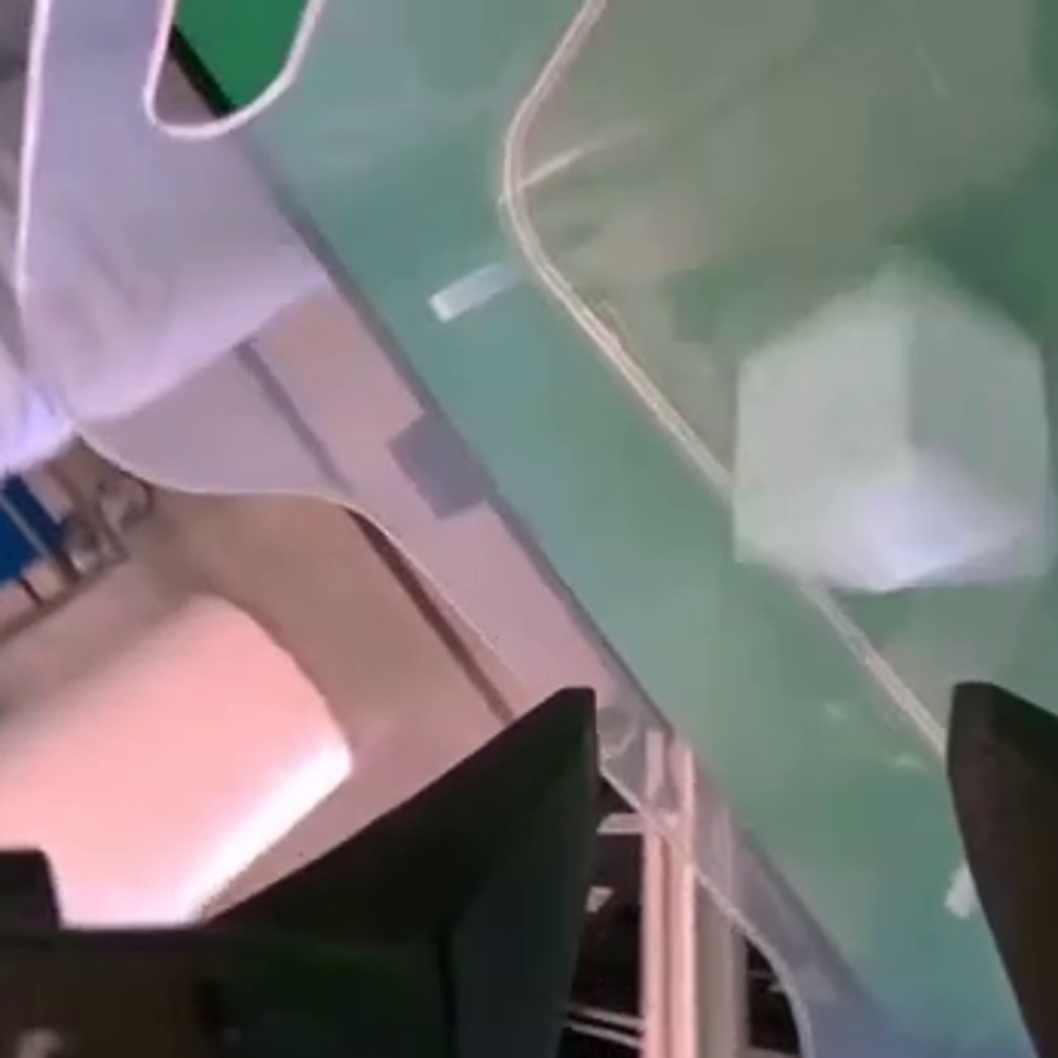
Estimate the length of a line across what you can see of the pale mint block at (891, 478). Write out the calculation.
True span ≈ 4.6 cm
Edge pixels: (876, 275), (900, 589)
Apparent span = √((900 − 876)² + (589 − 275)²) = 315 px
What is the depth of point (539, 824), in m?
0.076
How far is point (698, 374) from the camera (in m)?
0.177
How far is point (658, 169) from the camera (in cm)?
15.6
